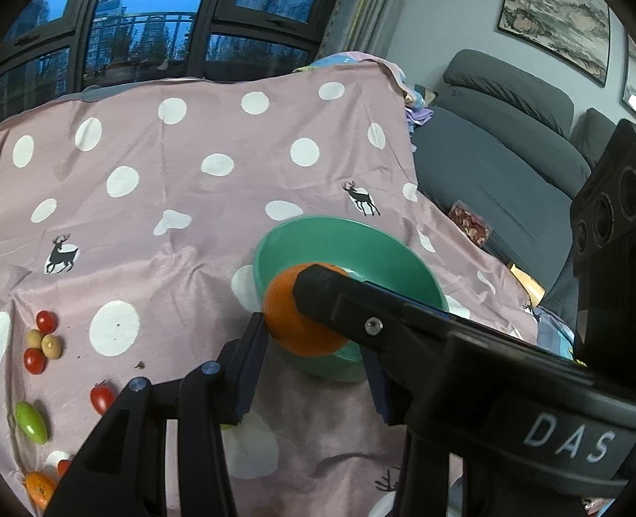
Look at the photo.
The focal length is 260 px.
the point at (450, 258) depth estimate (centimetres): 52.7
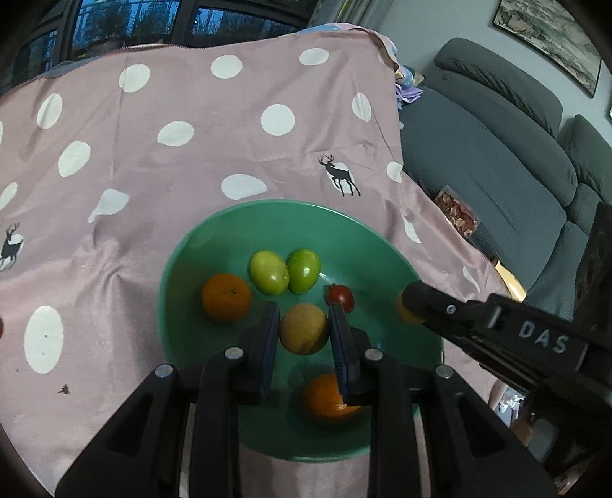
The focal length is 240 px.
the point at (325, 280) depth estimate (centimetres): 25.0
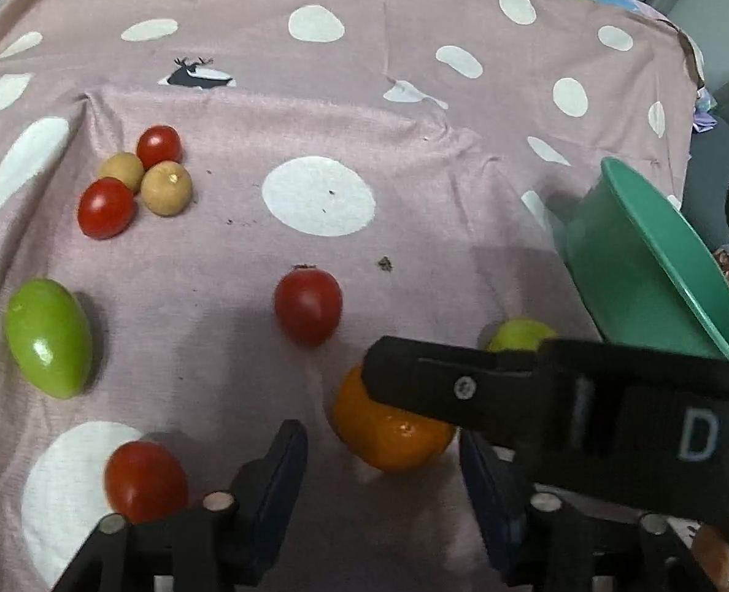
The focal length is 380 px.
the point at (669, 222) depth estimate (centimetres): 28.3
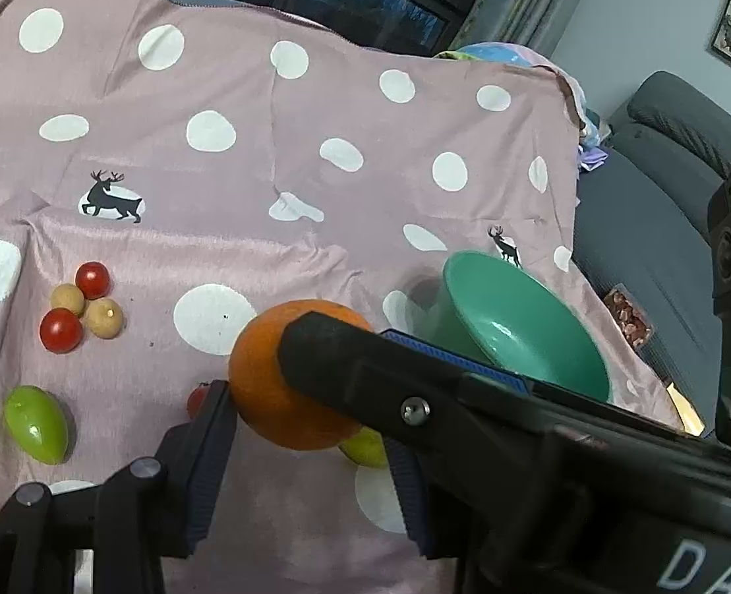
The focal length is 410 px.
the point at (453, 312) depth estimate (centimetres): 30.9
